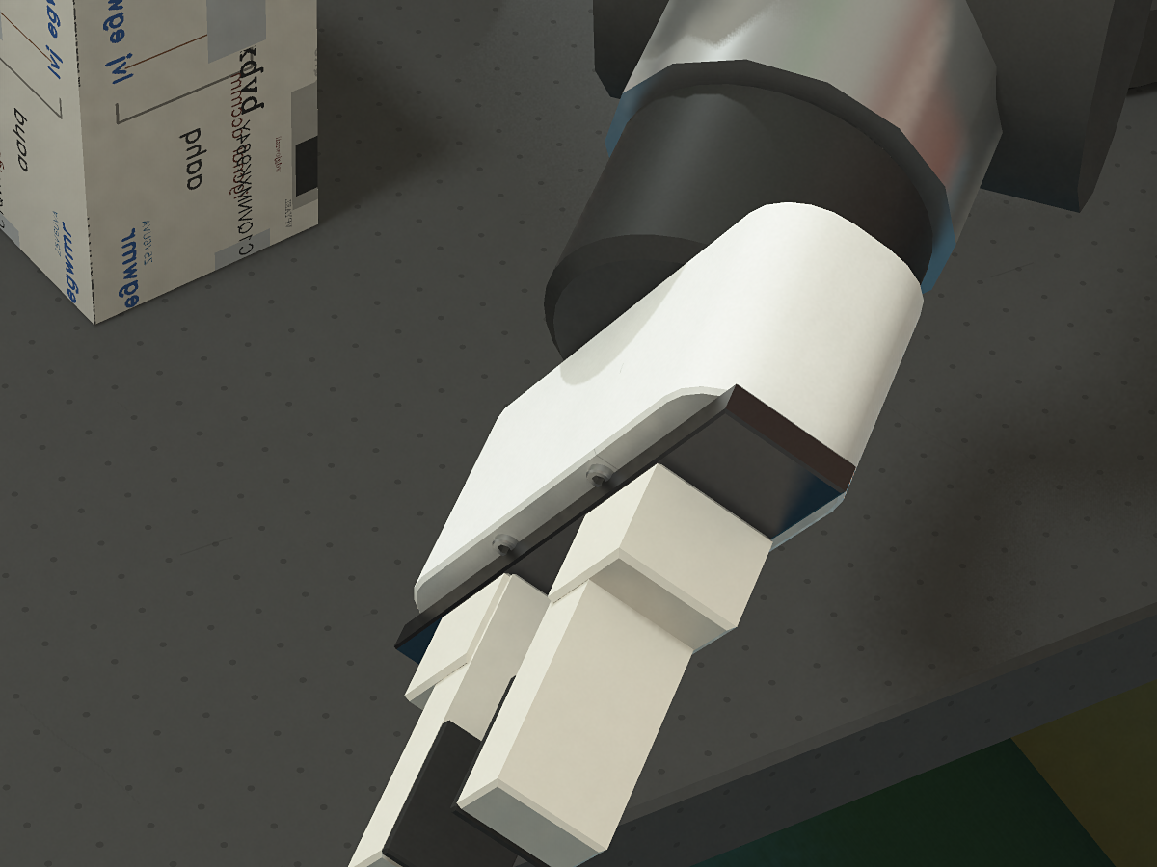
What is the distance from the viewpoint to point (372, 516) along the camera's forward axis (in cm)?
87.1

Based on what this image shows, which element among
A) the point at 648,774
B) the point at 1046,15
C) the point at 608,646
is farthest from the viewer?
the point at 648,774

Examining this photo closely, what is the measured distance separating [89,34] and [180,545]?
125 millimetres

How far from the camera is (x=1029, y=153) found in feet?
2.151

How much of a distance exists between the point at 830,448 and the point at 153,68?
0.361m

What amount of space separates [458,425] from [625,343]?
0.296m

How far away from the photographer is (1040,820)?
1.853 m

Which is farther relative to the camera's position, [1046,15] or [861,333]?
[1046,15]

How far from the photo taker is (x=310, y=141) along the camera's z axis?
3.039 feet

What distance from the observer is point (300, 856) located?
0.793m

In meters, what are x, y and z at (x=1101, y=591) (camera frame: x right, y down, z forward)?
(0.128, 0.038, 0.864)

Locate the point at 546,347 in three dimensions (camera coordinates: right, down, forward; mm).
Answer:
(-8, -22, 918)

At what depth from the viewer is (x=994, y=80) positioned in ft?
2.112

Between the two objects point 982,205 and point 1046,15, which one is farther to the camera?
point 982,205

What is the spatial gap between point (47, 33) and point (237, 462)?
116 mm

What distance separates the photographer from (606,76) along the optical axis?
0.680 m

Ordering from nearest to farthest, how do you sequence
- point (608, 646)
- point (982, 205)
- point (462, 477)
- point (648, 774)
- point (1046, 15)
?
point (608, 646) → point (1046, 15) → point (648, 774) → point (462, 477) → point (982, 205)

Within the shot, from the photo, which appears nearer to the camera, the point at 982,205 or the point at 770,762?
the point at 770,762

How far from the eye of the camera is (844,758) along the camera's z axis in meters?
0.835

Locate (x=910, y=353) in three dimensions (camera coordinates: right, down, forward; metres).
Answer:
(0.087, -0.021, 0.923)

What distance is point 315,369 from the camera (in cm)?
90.8

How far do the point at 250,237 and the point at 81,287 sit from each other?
49 mm

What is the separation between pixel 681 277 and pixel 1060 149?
3.72 inches
